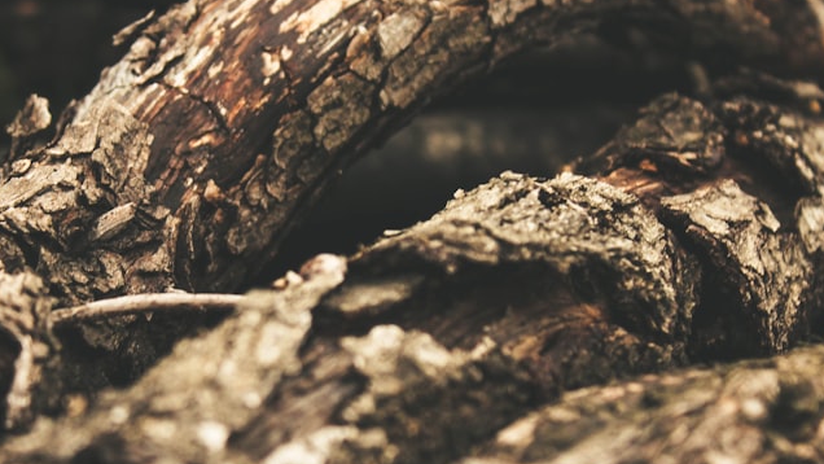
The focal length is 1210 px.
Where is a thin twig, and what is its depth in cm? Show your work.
Location: (144, 305)
Endpoints: (53, 314), (241, 297)
Apparent span = sqrt((241 - 53)^2 + (314 - 297)^2) = 189 px
Real span: about 7.1 cm
Distance = focal length * real span / apparent span = 1210 * 7.1 / 189 = 45.5 cm
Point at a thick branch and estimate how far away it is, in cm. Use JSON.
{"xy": [397, 42], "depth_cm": 52.8}
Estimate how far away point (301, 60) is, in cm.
51.6
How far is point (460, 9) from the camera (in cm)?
54.1
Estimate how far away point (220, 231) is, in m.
0.515
